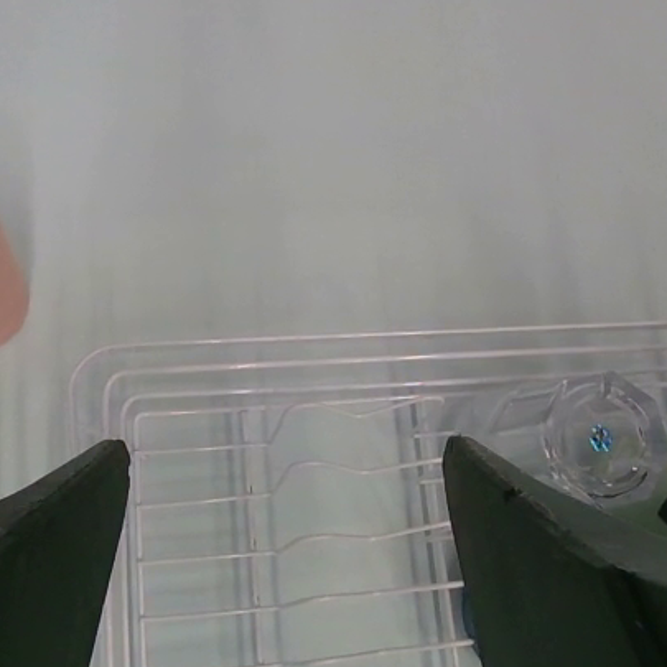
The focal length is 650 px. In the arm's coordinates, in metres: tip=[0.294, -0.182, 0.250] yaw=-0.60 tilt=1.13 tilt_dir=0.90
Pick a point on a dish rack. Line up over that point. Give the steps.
Dish rack: at (280, 631)
Spot straight below the gripper: (229, 503)
Error right in the image ≈ 0.030 m
Error up in the image ≈ -0.073 m
Image right, in the arm's axes = (cos(yaw), sin(yaw)) = (cos(-0.60), sin(-0.60)) = (0.825, -0.565)
Image up, in the arm's axes = (-sin(yaw), cos(yaw)) = (0.565, 0.825)
Move = error right * image right + error up * image up = 0.030 * (0.825, -0.565) + (-0.073) * (0.565, 0.825) = (-0.016, -0.077) m
New position = tip + move = (0.294, -0.182) + (-0.016, -0.077) = (0.278, -0.259) m
Distance to move = sqrt((-0.016)^2 + (-0.077)^2) = 0.079 m
Already lined up (within 0.02 m)? 0.079 >= 0.02, so no
